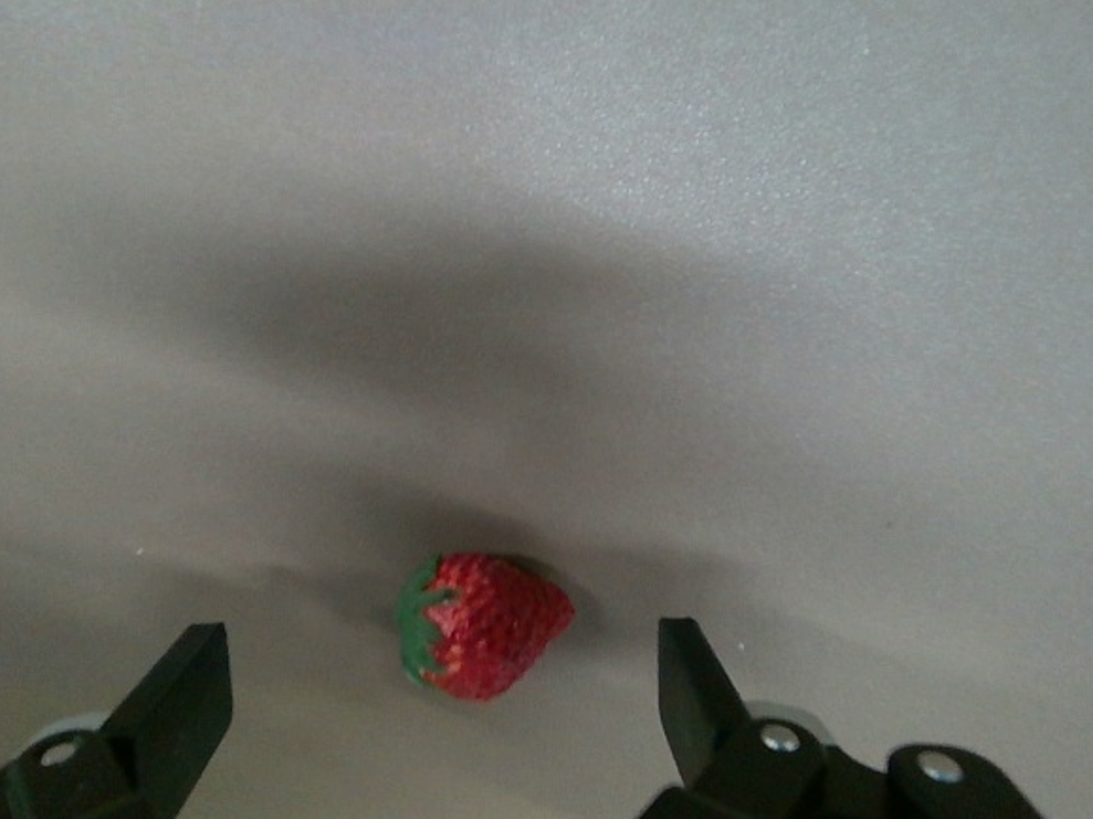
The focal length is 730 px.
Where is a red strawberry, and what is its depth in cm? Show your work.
Pixel: (478, 616)
Endpoints: (413, 679), (524, 569)
Span in pixels = √((524 − 413)² + (679 − 569)²) = 156 px
Real span ≈ 3.4 cm
Distance from the camera = focal length × real span / span in pixels = 730 × 3.4 / 156 = 15.9 cm
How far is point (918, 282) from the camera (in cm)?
15.1
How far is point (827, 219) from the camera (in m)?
0.151
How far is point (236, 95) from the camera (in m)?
0.159
